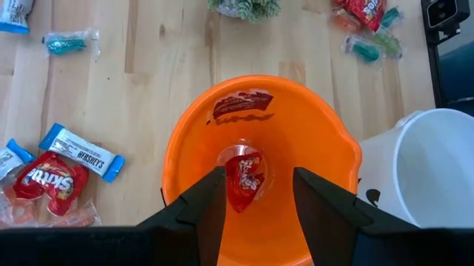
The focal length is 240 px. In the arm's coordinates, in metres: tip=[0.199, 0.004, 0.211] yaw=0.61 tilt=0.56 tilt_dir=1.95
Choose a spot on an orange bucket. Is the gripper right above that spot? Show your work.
Orange bucket: at (259, 109)
Where the gripper would land: (224, 181)
Error right in the picture ≈ 0.031 m
Error up in the picture ≈ 0.076 m
Picture right, in the arm's axes = (cos(yaw), sin(yaw)) = (cos(0.61), sin(0.61)) = (0.820, 0.573)
Picture up, in the arm's axes = (-sin(yaw), cos(yaw)) = (-0.573, 0.820)
Move = error right · picture right + error up · picture up = 0.031 · (0.820, 0.573) + 0.076 · (-0.573, 0.820) = (-0.018, 0.080) m
New position = tip + move = (0.199, 0.004) + (-0.018, 0.080) = (0.181, 0.084) m
Length of the move = √((-0.018)² + 0.080²) = 0.082 m
Lined up (within 0.02 m)? 0.082 ≥ 0.02, so no
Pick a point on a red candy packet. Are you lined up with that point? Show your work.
Red candy packet: at (244, 174)
Where the gripper would land: (224, 181)
Error right in the picture ≈ 0.025 m
Error up in the picture ≈ 0.007 m
Picture right, in the arm's axes = (cos(yaw), sin(yaw)) = (cos(0.61), sin(0.61)) = (0.820, 0.573)
Picture up, in the arm's axes = (-sin(yaw), cos(yaw)) = (-0.573, 0.820)
Move = error right · picture right + error up · picture up = 0.025 · (0.820, 0.573) + 0.007 · (-0.573, 0.820) = (0.016, 0.020) m
New position = tip + move = (0.199, 0.004) + (0.016, 0.020) = (0.215, 0.024) m
Length of the move = √(0.016² + 0.020²) = 0.026 m
Lined up (within 0.02 m)? 0.026 ≥ 0.02, so no
